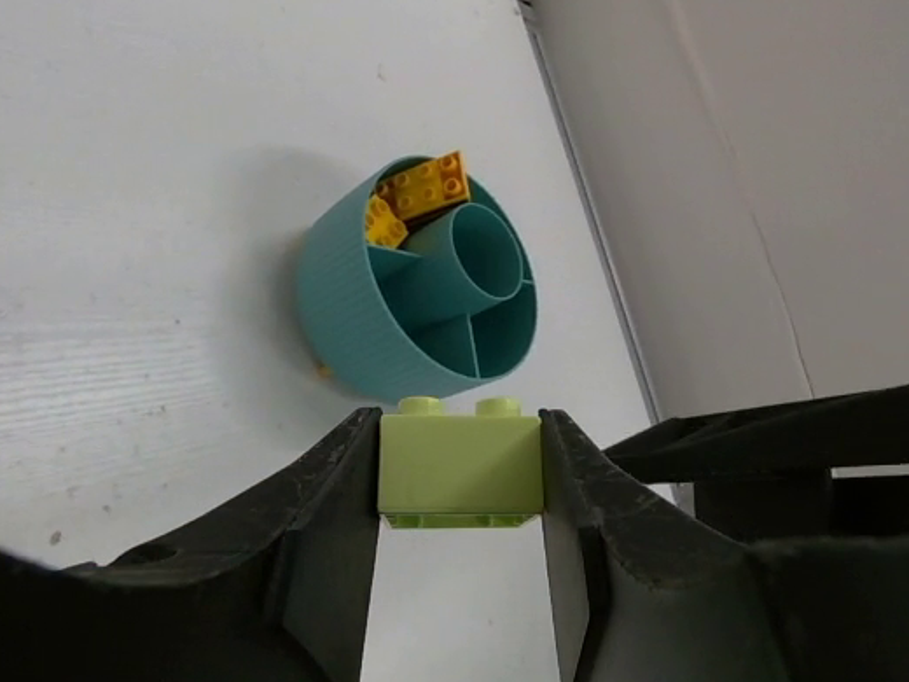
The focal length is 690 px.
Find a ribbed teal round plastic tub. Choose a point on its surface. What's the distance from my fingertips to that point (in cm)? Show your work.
Where the fingertips would meet: at (458, 423), depth ~ 14.9 cm
Ribbed teal round plastic tub: at (432, 317), depth ~ 41.1 cm
Ahead = object depth - fingertip depth = 41.1 - 14.9 = 26.2 cm
Right of the fingertips ~ -2.6 cm
Down from the fingertips ~ -3.5 cm
Straight-line distance = sqrt(ahead**2 + right**2 + down**2) = sqrt(26.2**2 + (-2.6)**2 + (-3.5)**2) = 26.6 cm
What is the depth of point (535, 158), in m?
0.72
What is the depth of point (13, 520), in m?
0.30
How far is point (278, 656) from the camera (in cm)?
7.3
